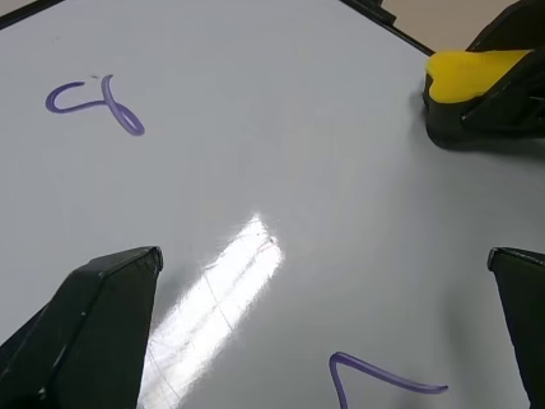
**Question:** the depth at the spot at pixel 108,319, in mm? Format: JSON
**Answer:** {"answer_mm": 75}

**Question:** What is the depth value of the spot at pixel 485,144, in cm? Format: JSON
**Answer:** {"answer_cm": 19}

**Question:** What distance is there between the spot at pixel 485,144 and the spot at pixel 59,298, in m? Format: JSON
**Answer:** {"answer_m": 0.17}

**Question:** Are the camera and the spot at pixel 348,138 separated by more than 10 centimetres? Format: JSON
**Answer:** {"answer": true}

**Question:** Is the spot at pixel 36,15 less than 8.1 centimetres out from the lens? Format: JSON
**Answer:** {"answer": false}

